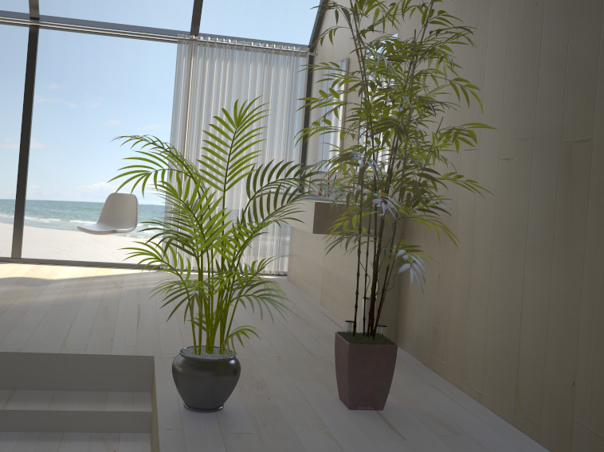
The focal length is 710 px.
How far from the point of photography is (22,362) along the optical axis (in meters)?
3.23

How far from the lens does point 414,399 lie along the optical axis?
120 inches

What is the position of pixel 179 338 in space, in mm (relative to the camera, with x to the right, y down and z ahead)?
(-649, 595, 3767)

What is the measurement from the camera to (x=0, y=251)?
50.6 feet

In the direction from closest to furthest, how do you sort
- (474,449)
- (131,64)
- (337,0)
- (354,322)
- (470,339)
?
(474,449)
(354,322)
(470,339)
(337,0)
(131,64)

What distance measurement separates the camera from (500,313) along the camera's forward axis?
2.94m

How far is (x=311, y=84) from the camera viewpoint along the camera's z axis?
6462 millimetres

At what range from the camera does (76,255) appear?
52.5 ft

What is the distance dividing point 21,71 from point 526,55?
14.6 meters

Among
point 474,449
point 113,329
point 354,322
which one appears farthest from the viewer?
point 113,329

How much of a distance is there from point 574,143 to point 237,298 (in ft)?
4.34

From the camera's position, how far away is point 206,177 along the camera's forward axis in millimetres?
6213

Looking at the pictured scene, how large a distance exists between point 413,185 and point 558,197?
54cm

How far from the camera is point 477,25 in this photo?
3.25m

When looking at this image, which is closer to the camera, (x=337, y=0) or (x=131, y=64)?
(x=337, y=0)

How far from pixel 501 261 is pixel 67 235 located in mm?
14332

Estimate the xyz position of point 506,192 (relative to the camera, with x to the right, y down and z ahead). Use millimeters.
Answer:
(841, -138, 2936)

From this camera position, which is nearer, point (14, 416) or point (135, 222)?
point (14, 416)

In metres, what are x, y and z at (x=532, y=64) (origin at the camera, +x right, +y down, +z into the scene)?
(0.91, -0.64, 2.78)

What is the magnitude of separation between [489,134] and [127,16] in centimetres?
1434

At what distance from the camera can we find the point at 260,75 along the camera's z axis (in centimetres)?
626

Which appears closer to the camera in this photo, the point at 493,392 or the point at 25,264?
the point at 493,392

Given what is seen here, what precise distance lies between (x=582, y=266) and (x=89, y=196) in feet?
48.4
